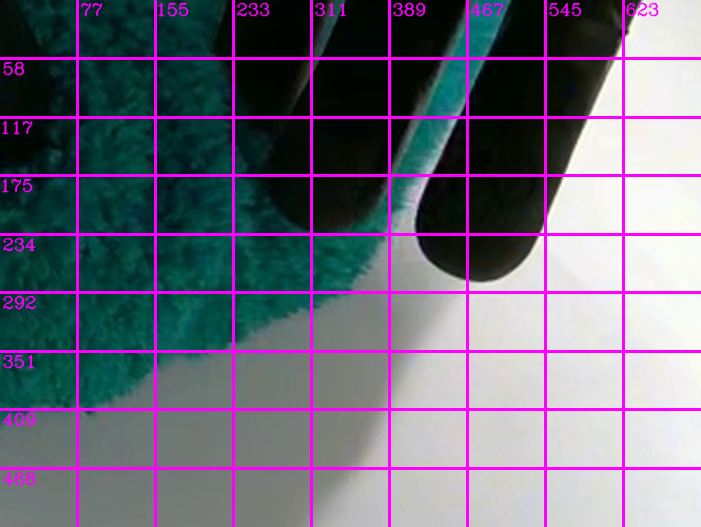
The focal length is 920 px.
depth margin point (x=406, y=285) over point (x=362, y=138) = 5.9 cm.
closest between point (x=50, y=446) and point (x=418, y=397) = Point (x=50, y=446).
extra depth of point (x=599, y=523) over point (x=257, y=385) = 2.3 cm.
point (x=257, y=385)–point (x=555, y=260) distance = 9.7 cm.
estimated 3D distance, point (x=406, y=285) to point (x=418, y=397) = 2.7 cm.
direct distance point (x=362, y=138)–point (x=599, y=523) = 8.4 cm.
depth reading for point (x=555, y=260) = 21.4 cm.
